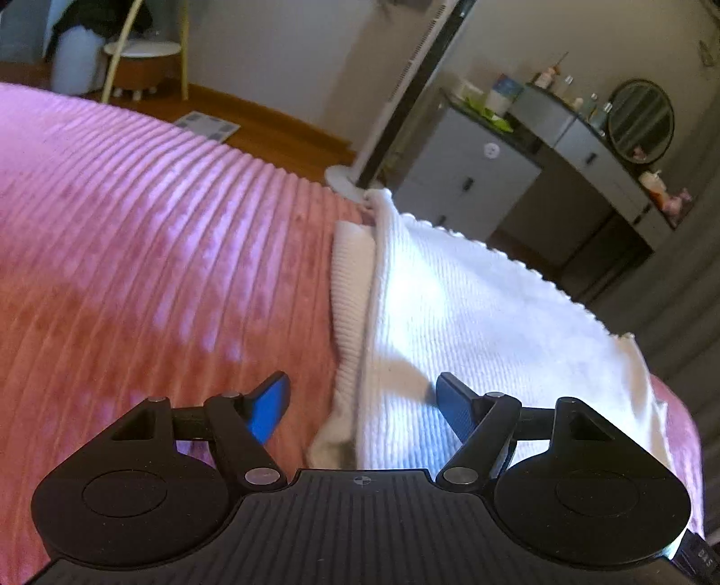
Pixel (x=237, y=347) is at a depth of 147 millimeters.
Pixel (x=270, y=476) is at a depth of 61 millimeters.
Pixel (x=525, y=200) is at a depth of 1446 millimeters.
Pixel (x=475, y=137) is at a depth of 957 millimeters.
